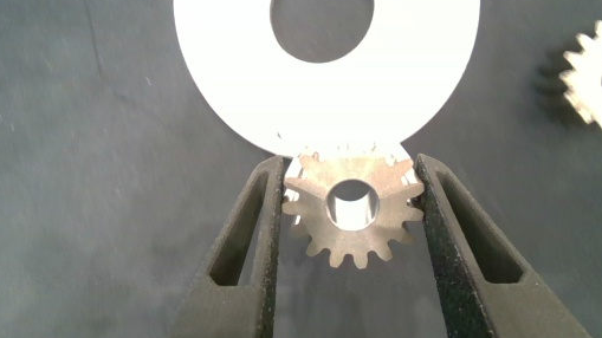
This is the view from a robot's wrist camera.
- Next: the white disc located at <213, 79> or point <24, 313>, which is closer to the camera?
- the white disc located at <213, 79>
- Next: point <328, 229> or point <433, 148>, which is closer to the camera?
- point <328, 229>
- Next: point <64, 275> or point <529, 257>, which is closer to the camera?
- point <529, 257>
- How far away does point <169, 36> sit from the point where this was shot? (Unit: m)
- 0.192 m or so.
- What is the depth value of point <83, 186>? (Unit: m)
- I'd estimate 0.210 m.
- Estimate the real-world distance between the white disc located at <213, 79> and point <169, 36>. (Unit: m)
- roughly 0.032 m
